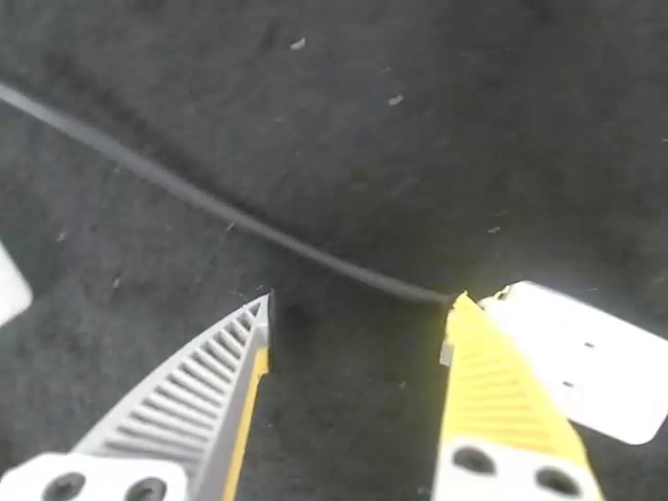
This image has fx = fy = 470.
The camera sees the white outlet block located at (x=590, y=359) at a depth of 14.0 cm.
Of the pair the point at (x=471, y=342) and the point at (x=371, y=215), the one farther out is the point at (x=371, y=215).
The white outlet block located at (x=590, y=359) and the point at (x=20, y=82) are 17.1 cm apart.
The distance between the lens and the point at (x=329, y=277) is 13.4 cm.
